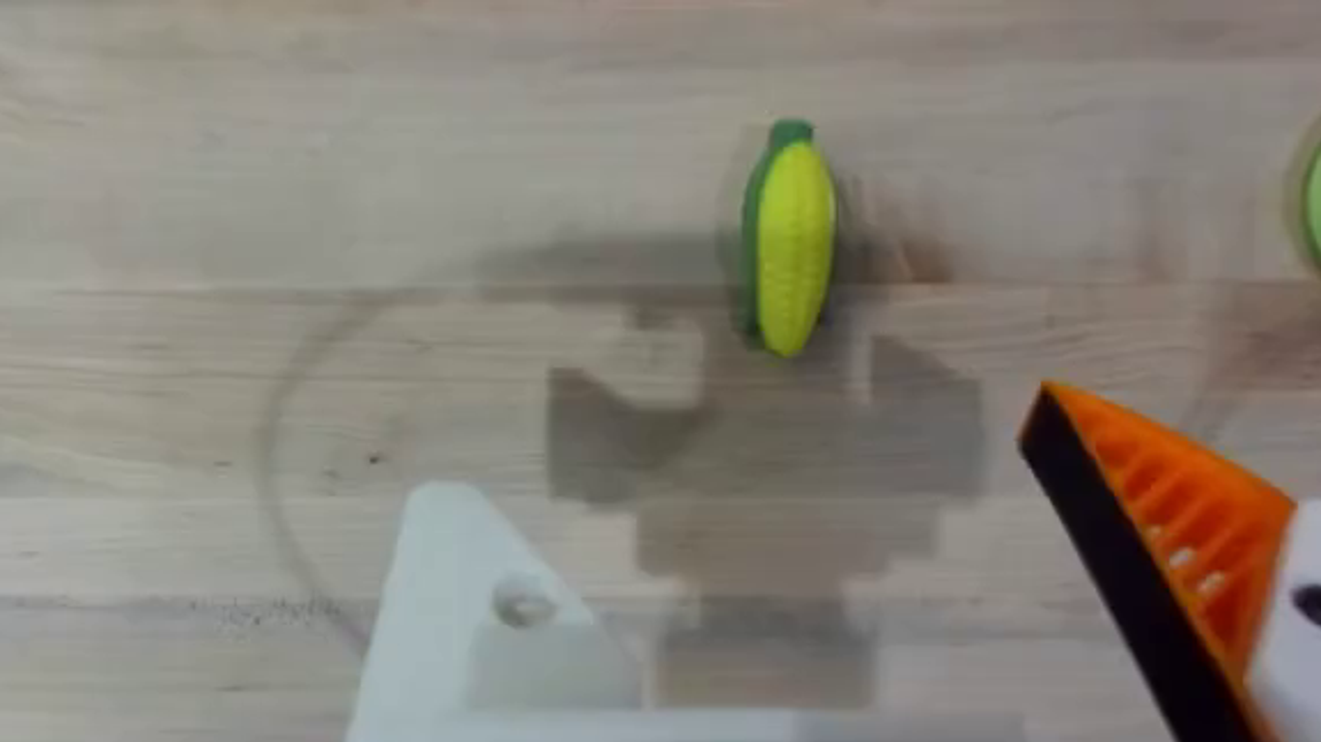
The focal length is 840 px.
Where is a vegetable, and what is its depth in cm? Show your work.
Pixel: (791, 237)
Edge pixels: (783, 357), (793, 120)
Apparent span = sqrt((793 - 783)^2 + (357 - 120)^2) = 237 px
True span ≈ 9.6 cm
Depth = focal length * true span / apparent span = 840 * 9.6 / 237 = 34.0 cm
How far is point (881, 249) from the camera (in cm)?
37.0
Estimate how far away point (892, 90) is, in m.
0.372
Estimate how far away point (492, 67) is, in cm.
37.9
